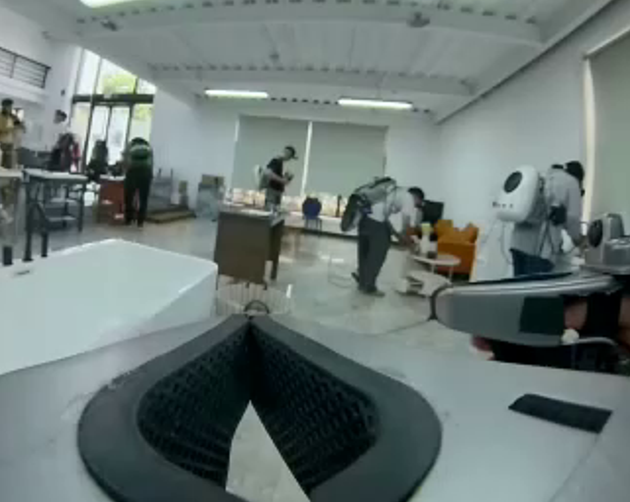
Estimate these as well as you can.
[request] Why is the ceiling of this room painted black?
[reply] The ceiling is actually white, not black.
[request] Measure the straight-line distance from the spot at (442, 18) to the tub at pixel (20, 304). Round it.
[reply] 3.7 meters
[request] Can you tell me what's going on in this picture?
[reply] Several people, some wearing backpack-like gear, are standing or bending over in a bright white room with tables and other furniture, seen from behind a dark gripper.
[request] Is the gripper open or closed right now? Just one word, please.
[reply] Closed
